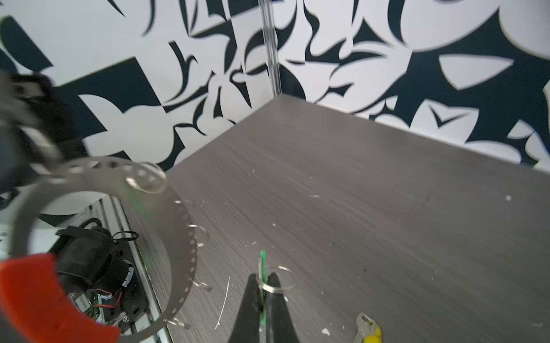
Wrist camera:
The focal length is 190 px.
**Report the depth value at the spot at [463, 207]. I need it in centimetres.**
Approximately 37.3 cm

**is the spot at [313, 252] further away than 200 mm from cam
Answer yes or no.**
Yes

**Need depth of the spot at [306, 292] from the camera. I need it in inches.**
Approximately 13.0 in

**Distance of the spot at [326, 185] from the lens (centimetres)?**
Approximately 47.1 cm

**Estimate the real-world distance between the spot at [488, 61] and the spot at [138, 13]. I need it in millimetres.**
Approximately 800 mm

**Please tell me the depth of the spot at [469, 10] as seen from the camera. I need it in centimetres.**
Approximately 37.8 cm

